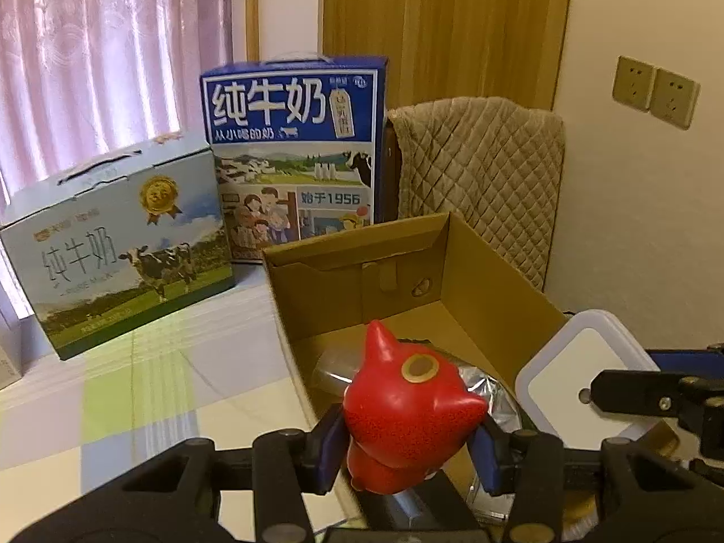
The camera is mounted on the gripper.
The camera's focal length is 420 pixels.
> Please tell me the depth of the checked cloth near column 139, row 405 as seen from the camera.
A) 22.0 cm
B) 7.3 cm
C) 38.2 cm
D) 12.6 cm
C
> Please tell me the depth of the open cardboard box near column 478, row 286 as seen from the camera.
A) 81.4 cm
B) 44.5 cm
B
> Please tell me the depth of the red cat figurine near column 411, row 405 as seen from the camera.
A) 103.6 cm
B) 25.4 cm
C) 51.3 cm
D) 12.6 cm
D
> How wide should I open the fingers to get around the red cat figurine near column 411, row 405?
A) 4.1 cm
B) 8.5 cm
A
